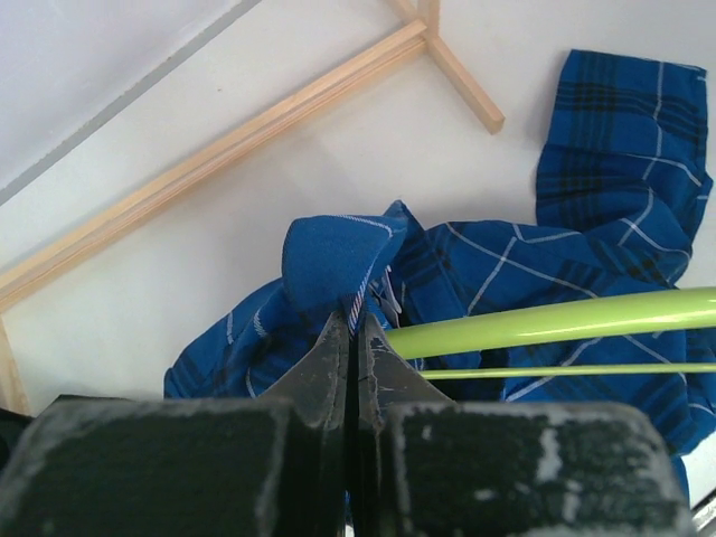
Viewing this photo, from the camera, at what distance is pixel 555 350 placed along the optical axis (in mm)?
324

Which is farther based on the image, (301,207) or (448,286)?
(301,207)

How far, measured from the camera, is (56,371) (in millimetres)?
471

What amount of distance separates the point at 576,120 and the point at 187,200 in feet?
1.404

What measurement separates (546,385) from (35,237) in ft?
1.917

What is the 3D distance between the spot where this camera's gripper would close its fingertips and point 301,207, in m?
0.345

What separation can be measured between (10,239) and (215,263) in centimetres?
27.7

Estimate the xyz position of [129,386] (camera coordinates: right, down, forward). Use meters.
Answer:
(-0.245, 0.124, 0.456)

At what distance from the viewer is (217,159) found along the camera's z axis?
1.596 feet

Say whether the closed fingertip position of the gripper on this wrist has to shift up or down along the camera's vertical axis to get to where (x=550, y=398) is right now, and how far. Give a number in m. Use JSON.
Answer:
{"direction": "down", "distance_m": 0.076}

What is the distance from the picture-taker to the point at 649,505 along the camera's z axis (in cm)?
2.9

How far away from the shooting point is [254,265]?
1.538 ft

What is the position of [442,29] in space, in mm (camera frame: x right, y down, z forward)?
(95, -280, 505)

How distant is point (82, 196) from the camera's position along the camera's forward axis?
0.529 meters

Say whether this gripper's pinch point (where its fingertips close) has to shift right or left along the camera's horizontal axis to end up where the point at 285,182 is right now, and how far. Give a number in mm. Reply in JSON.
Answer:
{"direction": "left", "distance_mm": 82}

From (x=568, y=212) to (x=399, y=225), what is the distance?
328 millimetres

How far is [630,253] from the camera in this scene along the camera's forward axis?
339 mm

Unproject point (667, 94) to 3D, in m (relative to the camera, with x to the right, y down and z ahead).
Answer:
(0.305, -0.174, 0.429)

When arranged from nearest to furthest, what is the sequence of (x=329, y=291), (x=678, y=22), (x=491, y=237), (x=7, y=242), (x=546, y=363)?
1. (x=329, y=291)
2. (x=546, y=363)
3. (x=491, y=237)
4. (x=678, y=22)
5. (x=7, y=242)

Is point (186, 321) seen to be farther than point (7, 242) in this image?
No

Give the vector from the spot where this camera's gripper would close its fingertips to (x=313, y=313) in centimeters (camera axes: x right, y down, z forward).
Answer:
(-1.3, -0.4, -1.0)

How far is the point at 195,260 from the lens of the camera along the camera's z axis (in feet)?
1.578

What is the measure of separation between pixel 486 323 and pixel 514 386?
0.196m

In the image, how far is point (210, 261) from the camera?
1.568ft

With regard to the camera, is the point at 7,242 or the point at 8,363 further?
the point at 7,242

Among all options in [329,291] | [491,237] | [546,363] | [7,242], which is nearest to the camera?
[329,291]

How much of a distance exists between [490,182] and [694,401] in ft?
0.841
